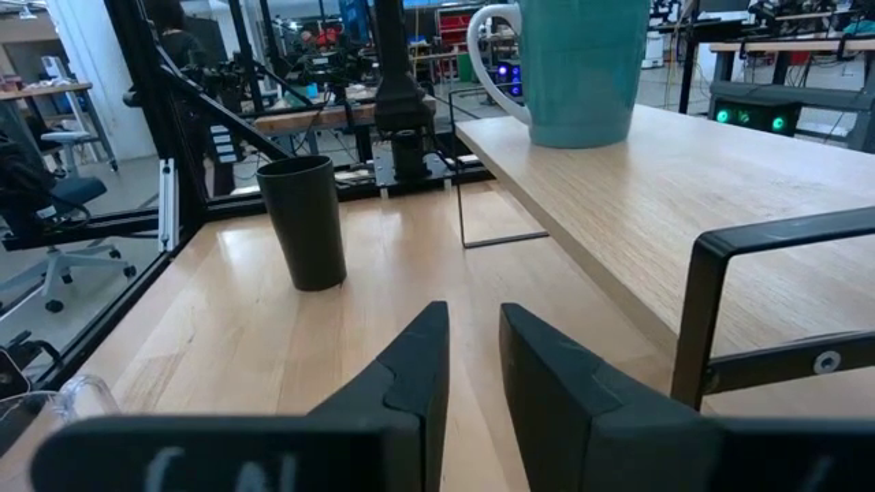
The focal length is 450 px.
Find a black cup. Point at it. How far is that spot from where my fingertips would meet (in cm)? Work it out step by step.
Where the fingertips would meet: pixel (480, 323), depth: about 10.9 cm
Black cup: pixel (302, 217), depth: about 44.7 cm
Ahead = object depth - fingertip depth = 44.7 - 10.9 = 33.8 cm
Right of the fingertips: about -14.6 cm
Down from the fingertips: about -4.9 cm
Distance = sqrt(ahead^2 + right^2 + down^2) = sqrt(33.8^2 + (-14.6)^2 + (-4.9)^2) = 37.1 cm
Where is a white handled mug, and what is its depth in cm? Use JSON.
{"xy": [576, 69], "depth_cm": 30.1}
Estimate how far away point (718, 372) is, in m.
0.121
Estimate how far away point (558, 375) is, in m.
0.070
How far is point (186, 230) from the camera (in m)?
0.671
